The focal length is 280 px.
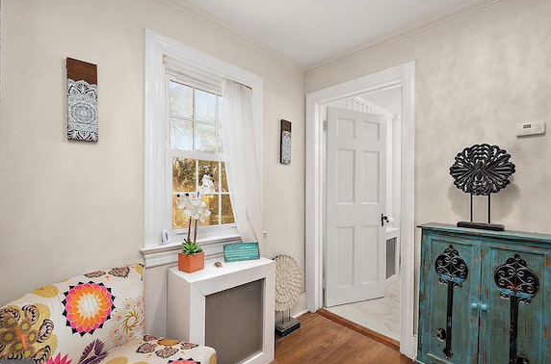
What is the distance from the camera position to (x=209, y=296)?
1.85 m

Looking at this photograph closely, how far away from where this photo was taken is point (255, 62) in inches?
101

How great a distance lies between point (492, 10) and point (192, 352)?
2.89 m

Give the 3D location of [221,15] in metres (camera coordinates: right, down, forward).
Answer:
(-0.43, -1.32, 2.18)

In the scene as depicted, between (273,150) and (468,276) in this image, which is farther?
(273,150)

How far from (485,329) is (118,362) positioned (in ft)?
6.75

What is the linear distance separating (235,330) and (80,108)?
1.74 meters

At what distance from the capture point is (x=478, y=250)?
171cm

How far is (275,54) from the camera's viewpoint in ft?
8.95

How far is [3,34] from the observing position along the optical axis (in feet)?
4.42

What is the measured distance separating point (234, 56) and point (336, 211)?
1908 mm

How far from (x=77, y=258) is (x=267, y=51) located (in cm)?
226

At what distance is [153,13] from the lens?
1.88 m

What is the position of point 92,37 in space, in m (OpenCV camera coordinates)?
(-1.07, -0.85, 1.62)

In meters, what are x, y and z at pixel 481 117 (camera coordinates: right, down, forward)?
(1.46, -0.46, 1.96)

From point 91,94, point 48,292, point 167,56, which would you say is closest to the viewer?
point 48,292

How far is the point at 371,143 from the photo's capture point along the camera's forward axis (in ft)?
11.1

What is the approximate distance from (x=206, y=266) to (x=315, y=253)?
1366 millimetres

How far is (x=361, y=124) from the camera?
129 inches

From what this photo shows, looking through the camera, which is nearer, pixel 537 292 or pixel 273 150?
pixel 537 292

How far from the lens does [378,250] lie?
11.1 feet

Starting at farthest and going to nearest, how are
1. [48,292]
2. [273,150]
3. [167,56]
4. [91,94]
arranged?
[273,150], [167,56], [91,94], [48,292]

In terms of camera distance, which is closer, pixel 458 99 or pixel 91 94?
pixel 91 94
